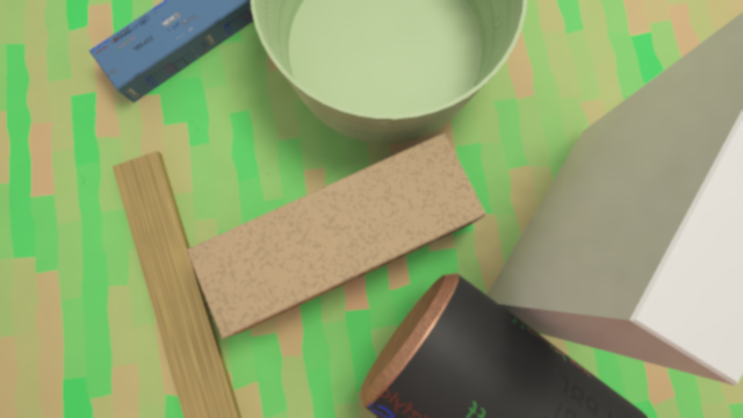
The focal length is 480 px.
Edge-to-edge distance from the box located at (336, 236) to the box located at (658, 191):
2.7 centimeters
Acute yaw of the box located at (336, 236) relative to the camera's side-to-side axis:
25 degrees
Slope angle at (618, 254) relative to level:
90 degrees
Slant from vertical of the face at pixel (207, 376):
90 degrees
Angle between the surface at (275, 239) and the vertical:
90 degrees
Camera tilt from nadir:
9 degrees
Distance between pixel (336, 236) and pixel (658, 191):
13.7 centimeters
